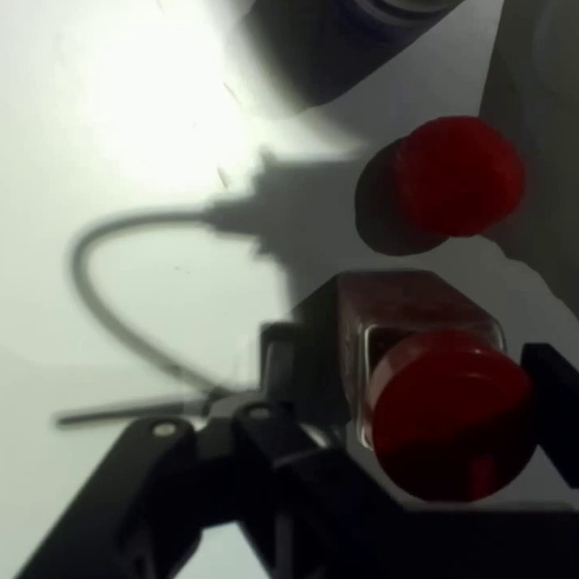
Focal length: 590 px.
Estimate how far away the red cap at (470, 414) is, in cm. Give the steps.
Actual span ≈ 3.7 cm
Edges: (372, 420), (531, 411)
Apparent span = sqrt((531 - 372)^2 + (420 - 411)^2) = 159 px
Distance = focal length * actual span / apparent span = 590 * 3.7 / 159 = 13.7 cm
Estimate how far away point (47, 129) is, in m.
0.235
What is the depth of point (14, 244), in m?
0.246
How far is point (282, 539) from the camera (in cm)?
10.4
